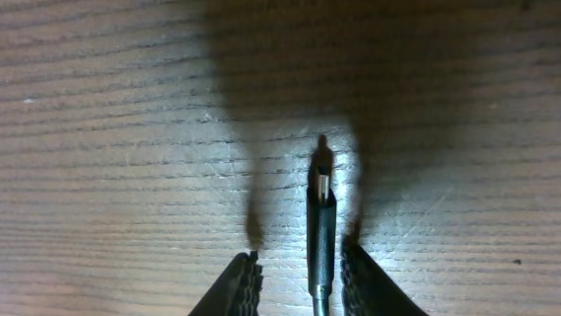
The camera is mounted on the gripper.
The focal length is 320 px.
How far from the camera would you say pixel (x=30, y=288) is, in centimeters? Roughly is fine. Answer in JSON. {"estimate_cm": 13}
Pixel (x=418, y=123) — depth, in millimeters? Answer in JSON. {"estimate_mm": 68}
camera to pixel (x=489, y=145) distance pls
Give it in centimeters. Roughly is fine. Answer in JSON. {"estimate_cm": 7}
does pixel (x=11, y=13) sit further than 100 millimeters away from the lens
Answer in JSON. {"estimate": false}
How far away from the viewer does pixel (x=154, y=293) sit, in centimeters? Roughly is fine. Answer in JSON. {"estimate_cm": 12}
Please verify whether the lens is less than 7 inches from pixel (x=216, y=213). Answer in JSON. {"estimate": true}
